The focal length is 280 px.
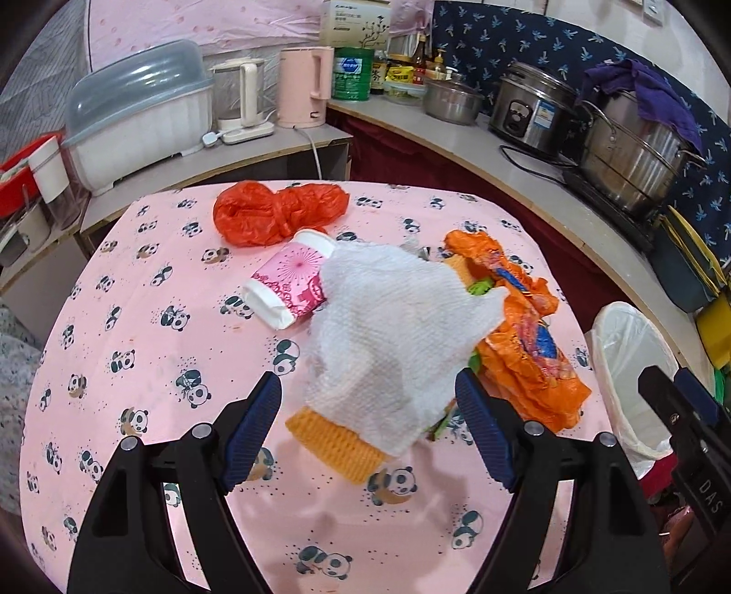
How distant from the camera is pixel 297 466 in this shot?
0.550 ft

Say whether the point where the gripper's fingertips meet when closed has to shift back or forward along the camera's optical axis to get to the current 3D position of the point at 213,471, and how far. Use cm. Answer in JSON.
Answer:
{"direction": "back", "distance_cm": 7.4}

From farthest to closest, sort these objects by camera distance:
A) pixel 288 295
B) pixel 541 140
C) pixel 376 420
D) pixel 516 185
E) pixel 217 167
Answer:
pixel 541 140 → pixel 217 167 → pixel 516 185 → pixel 288 295 → pixel 376 420

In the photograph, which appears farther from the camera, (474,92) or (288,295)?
(474,92)

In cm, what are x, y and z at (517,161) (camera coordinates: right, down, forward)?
(36.2, -32.4, 54.6)

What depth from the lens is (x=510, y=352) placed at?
0.198 m

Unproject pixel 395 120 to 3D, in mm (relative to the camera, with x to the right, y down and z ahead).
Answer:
(73, -443, 608)

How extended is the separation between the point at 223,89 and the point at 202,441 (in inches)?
31.29

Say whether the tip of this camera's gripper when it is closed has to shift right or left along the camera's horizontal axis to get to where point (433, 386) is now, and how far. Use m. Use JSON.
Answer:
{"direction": "right", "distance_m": 0.044}

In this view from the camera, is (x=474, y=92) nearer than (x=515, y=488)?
No

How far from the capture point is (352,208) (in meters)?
0.370

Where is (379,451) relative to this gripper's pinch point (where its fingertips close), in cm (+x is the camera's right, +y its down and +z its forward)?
(0.9, 6.5, 3.1)

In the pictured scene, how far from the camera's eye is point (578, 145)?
0.685 m

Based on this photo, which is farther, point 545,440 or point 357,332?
point 357,332

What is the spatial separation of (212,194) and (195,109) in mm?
308

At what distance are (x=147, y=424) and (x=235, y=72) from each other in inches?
28.74

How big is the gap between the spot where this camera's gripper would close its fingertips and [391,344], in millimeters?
50

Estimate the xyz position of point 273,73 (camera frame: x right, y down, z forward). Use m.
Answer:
(-0.306, -0.733, 0.669)

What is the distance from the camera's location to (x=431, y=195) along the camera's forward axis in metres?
0.417

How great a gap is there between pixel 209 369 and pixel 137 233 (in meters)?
0.283

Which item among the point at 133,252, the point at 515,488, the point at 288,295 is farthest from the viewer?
the point at 133,252

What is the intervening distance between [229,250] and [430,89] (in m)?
0.728

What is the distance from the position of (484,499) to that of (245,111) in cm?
80.4

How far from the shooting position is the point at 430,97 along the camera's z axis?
0.653 m

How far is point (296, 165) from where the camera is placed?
0.619m

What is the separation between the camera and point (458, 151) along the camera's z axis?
0.508 meters

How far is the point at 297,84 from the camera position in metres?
0.571
